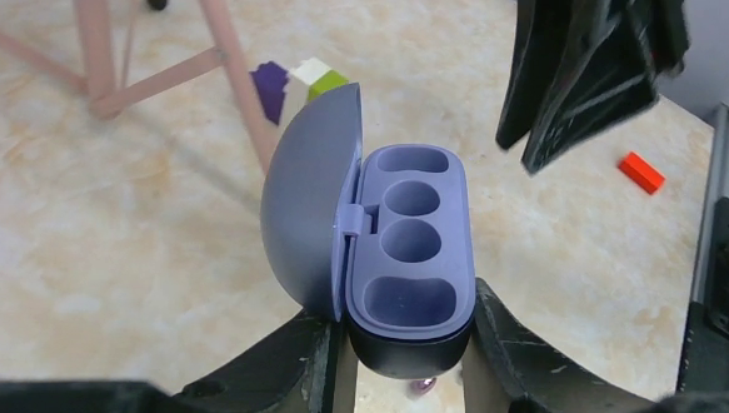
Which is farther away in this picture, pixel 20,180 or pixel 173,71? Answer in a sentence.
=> Pixel 20,180 sits farther back.
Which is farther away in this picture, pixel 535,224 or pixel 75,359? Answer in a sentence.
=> Pixel 535,224 sits farther back.
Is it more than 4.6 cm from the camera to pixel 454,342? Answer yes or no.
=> yes
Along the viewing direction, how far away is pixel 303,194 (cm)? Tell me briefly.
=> Looks like 10.7 cm.
